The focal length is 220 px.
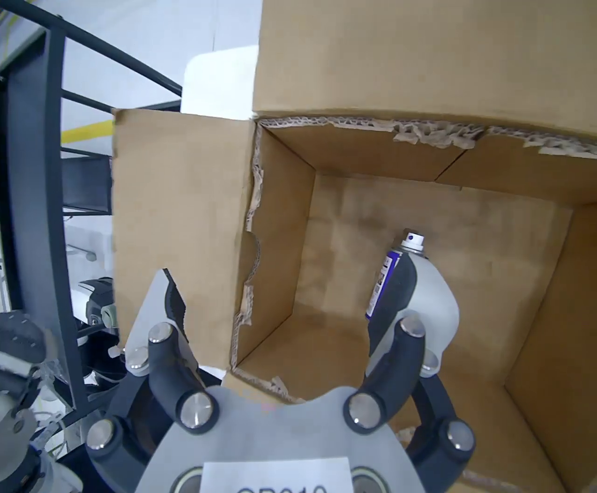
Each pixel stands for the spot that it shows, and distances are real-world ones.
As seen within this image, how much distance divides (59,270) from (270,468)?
0.524m

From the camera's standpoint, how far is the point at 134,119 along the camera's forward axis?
0.184 metres

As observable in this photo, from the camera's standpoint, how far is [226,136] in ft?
0.590

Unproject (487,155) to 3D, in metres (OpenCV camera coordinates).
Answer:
(0.140, -0.065, 0.153)

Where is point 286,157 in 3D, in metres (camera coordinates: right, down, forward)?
(-0.006, -0.089, 0.228)

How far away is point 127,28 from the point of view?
4.104ft

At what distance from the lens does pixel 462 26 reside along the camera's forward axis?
0.359 feet

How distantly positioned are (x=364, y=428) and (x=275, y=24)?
8.87 inches

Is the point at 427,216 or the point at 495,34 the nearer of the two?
the point at 495,34

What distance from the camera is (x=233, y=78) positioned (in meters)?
0.362

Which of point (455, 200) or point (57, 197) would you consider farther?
point (57, 197)

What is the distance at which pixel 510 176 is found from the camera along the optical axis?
18.0 centimetres

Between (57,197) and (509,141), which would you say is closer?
(509,141)

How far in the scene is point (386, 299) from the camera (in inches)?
3.71

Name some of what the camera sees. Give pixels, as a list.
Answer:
- blue-and-white spray can (386,273)

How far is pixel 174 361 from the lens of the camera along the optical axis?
0.072m

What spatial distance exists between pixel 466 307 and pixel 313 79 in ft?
0.953

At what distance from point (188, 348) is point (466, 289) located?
300mm
